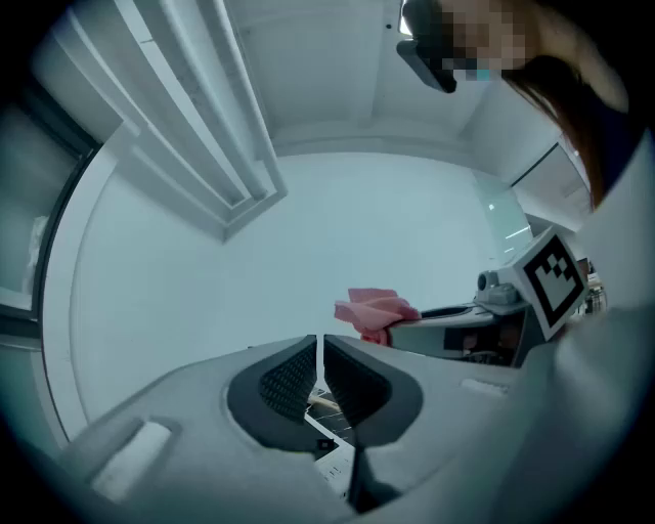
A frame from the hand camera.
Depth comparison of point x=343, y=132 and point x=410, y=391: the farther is point x=343, y=132.
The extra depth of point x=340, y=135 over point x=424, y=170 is thirty centimetres.
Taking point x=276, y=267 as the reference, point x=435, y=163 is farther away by seventeen centimetres.
